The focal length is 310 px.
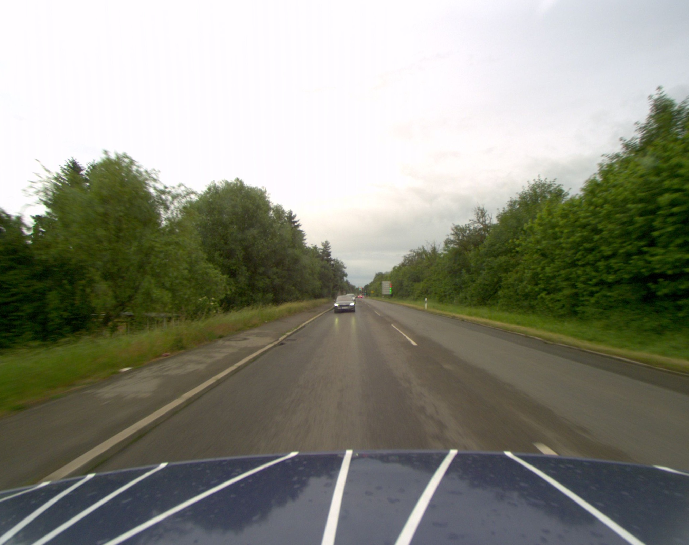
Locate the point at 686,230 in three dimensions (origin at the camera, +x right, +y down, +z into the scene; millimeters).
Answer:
(10532, -1267, 9457)

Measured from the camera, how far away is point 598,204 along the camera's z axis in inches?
511

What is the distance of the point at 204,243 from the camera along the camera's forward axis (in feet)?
92.0

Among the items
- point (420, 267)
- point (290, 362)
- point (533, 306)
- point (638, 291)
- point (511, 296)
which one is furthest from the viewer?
point (420, 267)

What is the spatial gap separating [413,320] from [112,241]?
14.5m

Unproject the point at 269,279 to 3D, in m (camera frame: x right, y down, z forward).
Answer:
(-7.43, 0.75, 30.68)

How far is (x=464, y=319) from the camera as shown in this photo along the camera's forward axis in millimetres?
17350

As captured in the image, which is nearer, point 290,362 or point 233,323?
point 290,362

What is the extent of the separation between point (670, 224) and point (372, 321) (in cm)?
1230

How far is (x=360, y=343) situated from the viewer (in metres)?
10.1

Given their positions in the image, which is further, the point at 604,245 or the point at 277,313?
the point at 277,313

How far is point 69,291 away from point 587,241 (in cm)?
1992

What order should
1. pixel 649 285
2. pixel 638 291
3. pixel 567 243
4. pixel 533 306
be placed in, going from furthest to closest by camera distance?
1. pixel 533 306
2. pixel 567 243
3. pixel 638 291
4. pixel 649 285

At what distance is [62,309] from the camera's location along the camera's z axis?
1067 centimetres

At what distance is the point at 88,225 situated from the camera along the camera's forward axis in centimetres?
975

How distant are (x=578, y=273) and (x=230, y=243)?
22.2 metres

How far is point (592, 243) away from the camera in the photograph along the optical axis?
1299 centimetres

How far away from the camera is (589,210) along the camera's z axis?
13545 millimetres

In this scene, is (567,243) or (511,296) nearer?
(567,243)

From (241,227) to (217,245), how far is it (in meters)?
2.43

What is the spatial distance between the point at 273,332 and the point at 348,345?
4.44 meters

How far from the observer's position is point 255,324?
14311 mm

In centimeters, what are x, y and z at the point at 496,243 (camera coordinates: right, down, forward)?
(1303, -242, 2657)
